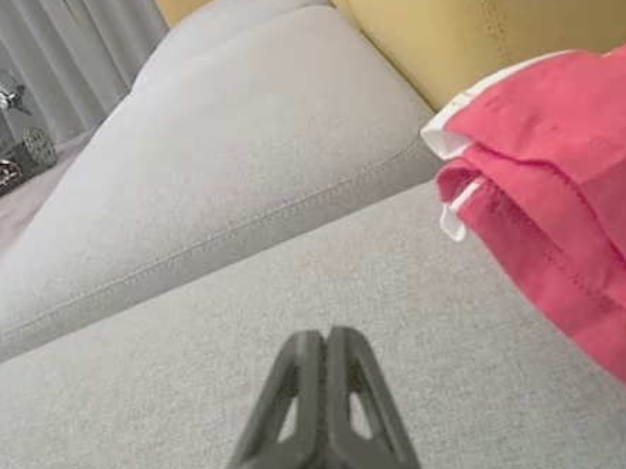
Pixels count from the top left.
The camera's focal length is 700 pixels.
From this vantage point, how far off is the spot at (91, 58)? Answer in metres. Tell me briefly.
Along the camera's viewing axis, the spot at (91, 58) is 3.735 metres out.
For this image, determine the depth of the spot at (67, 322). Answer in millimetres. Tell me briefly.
The depth of the spot at (67, 322) is 655 millimetres.
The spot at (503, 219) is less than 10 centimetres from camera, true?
No
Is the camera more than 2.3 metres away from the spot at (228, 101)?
No
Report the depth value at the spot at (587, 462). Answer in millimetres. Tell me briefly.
Seen from the camera, the spot at (587, 462) lies at a depth of 201 millimetres.
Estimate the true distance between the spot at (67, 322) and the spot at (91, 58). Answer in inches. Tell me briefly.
The Euclidean distance from the spot at (67, 322) to the spot at (91, 58) measures 132.5 inches.
